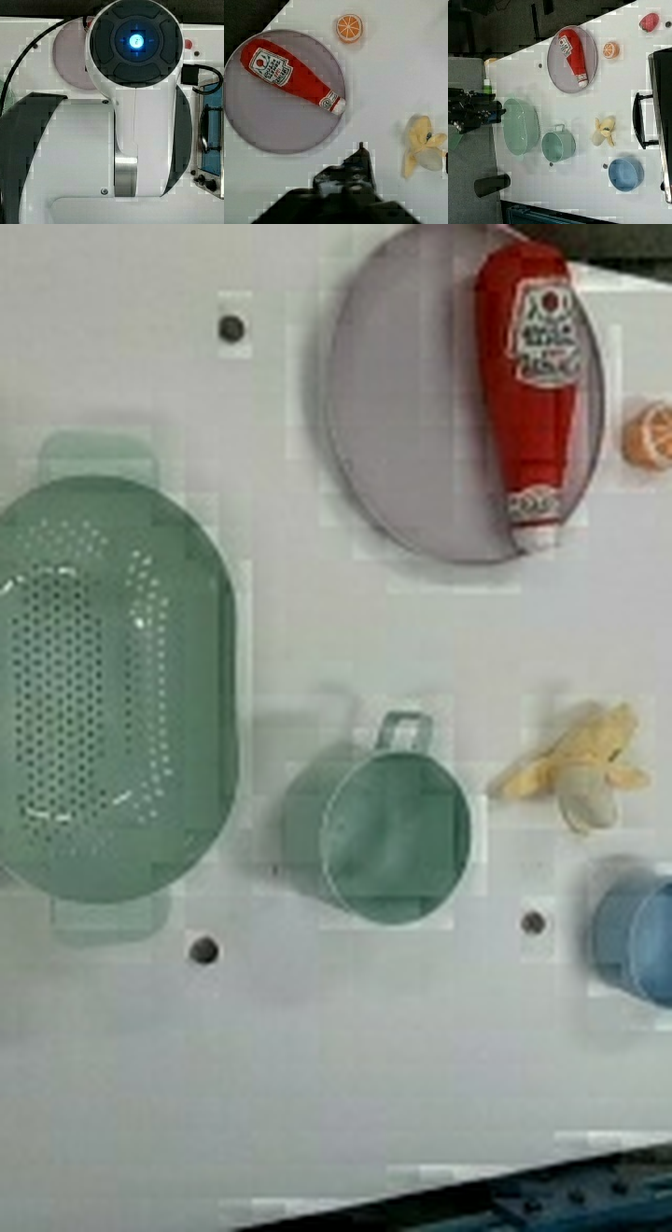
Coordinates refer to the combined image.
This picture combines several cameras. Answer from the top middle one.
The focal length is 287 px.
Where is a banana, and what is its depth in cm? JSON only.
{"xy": [421, 144], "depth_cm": 59.9}
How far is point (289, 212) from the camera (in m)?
0.094
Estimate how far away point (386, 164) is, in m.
0.607
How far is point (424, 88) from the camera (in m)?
0.611
